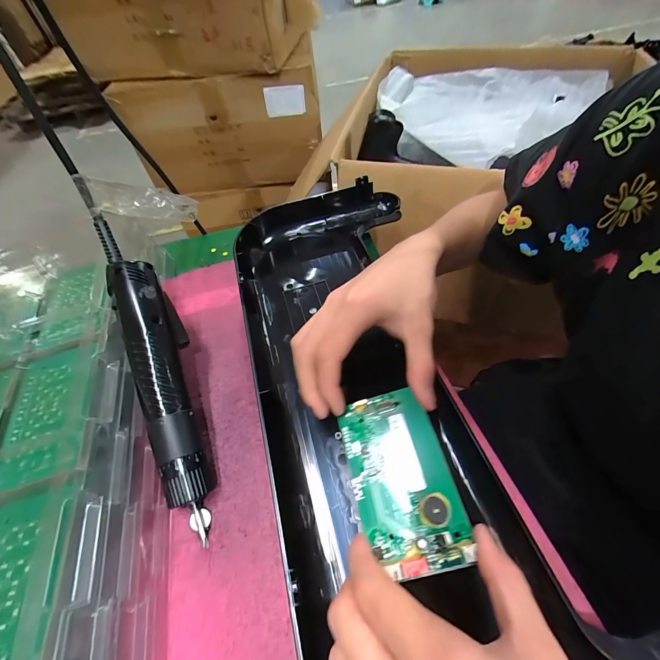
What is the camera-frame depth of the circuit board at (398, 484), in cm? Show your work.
Edge pixels: (368, 399), (435, 575)
Actual span across the line of sight ≈ 12.0 cm
Apparent span = √((435 - 368)² + (575 - 399)²) = 188 px
Focal length ≈ 330 px
Distance = focal length × actual span / apparent span = 330 × 12.0 / 188 = 21.1 cm
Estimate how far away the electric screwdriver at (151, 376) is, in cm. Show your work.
Edge pixels: (95, 216), (206, 545)
Actual span across the line of sight ≈ 27.8 cm
Apparent span = √((206 - 95)² + (545 - 216)²) = 347 px
Distance = focal length × actual span / apparent span = 330 × 27.8 / 347 = 26.4 cm
